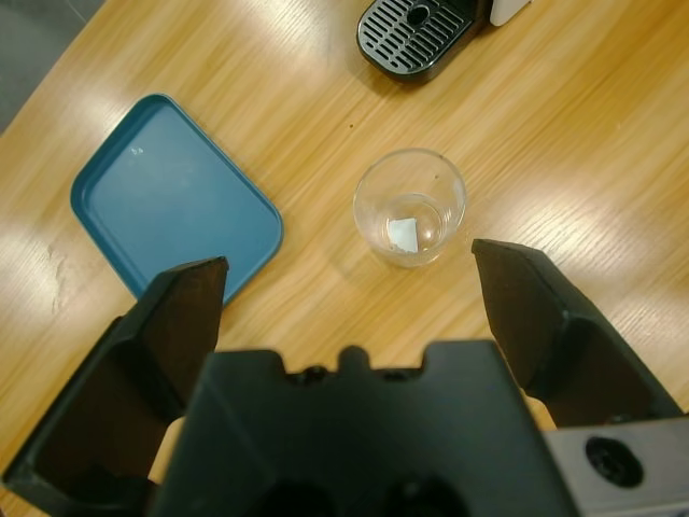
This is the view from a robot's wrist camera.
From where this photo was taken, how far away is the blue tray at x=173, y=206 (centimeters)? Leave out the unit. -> 34.2
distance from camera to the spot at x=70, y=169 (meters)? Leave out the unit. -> 0.377
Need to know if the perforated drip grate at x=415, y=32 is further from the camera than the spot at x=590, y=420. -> yes
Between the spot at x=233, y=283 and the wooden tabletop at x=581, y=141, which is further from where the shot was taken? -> spot at x=233, y=283
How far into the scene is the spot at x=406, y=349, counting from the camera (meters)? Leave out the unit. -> 0.283
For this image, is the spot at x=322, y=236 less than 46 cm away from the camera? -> yes
